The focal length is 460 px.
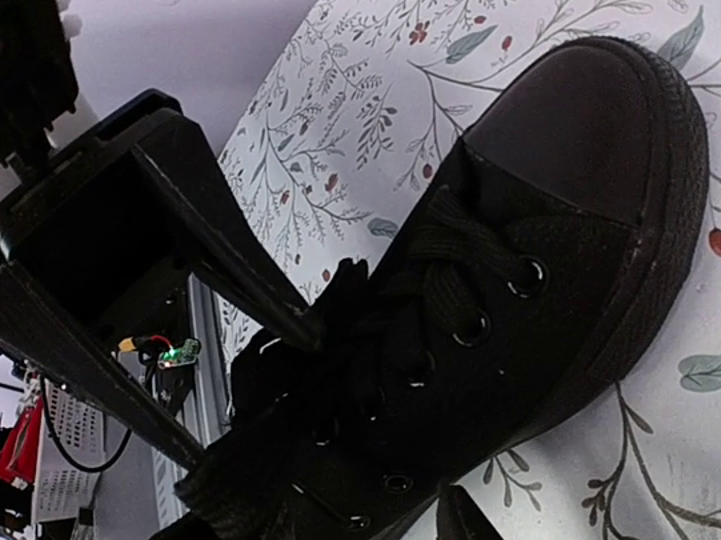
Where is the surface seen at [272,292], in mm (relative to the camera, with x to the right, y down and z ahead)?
(-23, 6, 117)

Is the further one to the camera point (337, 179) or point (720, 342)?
point (337, 179)

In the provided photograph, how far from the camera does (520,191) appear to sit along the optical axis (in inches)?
4.04

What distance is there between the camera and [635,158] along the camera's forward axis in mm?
83

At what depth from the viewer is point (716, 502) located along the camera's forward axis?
76 mm

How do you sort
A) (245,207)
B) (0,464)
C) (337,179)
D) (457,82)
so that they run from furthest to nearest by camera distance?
1. (0,464)
2. (245,207)
3. (337,179)
4. (457,82)

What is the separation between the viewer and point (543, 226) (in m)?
0.093

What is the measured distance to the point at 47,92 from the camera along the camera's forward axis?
0.086 metres

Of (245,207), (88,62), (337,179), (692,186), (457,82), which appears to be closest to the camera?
(692,186)

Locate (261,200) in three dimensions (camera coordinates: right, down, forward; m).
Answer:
(-0.075, -0.053, 0.340)

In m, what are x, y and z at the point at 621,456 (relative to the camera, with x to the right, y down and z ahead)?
(0.070, 0.050, 0.101)

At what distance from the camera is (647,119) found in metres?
0.081

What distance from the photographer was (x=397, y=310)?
116 mm

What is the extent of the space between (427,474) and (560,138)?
0.292ft

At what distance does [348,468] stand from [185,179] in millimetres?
91

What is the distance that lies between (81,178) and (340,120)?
0.621ft

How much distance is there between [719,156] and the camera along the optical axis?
0.099 metres

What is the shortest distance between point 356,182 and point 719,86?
0.180m

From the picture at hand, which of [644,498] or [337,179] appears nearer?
[644,498]

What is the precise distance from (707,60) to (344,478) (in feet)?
0.552

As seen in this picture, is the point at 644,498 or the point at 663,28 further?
the point at 663,28

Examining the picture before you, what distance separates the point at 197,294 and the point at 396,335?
0.314 m

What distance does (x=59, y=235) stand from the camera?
0.113 metres
